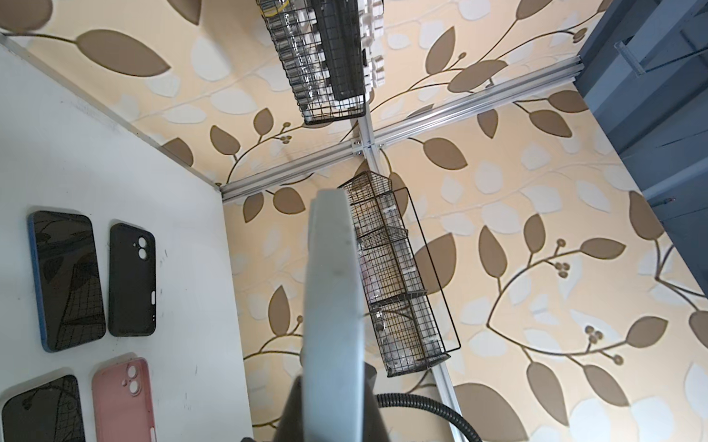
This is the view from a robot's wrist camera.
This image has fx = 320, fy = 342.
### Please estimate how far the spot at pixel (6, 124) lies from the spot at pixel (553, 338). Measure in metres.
About 0.928 metres

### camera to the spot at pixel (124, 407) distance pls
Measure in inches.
About 14.9 inches

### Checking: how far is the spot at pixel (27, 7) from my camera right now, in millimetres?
About 354 millimetres

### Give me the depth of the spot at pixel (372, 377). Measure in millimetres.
About 456 millimetres

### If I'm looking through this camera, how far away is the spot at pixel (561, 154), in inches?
About 30.8 inches

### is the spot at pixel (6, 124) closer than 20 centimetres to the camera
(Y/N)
N

